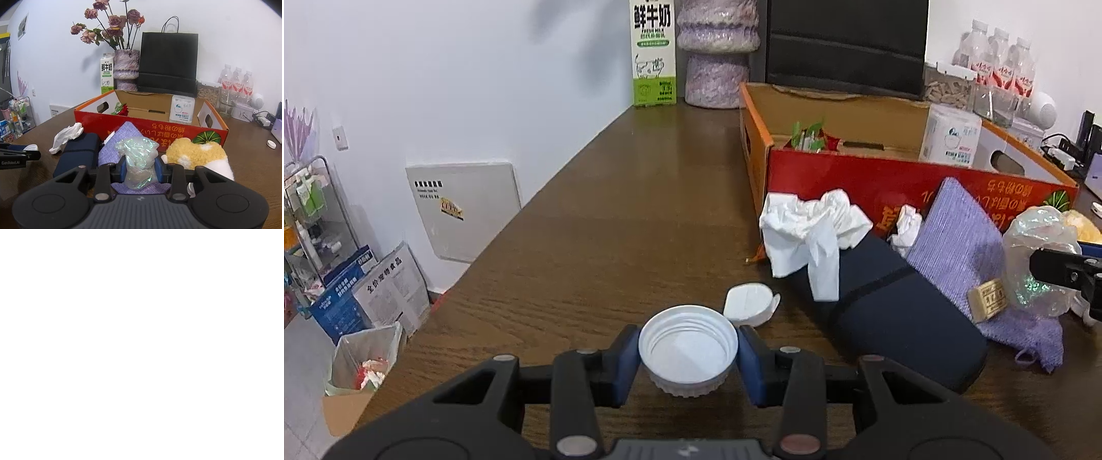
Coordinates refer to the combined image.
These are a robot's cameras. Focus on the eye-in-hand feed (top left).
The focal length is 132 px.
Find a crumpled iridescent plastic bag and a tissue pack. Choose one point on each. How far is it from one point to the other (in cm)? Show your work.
Crumpled iridescent plastic bag: pixel (138, 159), depth ~ 13.7 cm
Tissue pack: pixel (182, 110), depth ~ 34.1 cm
Gap across the image ~ 13.9 cm
Depth gap = 34.1 - 13.7 = 20.4 cm
Distance = sqrt(gap across the image**2 + depth gap**2) = sqrt(13.9**2 + 20.4**2) = 24.7 cm
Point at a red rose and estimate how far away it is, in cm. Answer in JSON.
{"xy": [123, 110], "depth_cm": 37.4}
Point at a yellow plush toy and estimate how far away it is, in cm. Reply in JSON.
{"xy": [195, 153], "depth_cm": 18.3}
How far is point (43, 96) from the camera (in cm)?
109.1
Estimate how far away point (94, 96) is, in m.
0.856
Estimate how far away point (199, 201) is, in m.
0.049
